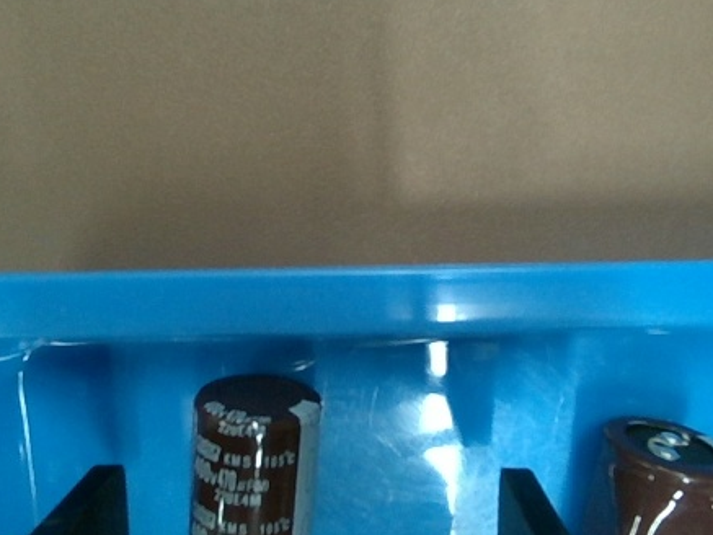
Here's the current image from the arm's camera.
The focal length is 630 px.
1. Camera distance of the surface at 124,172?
6.0 inches
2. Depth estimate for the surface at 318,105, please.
5.9 inches
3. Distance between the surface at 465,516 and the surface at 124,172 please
5.0 inches
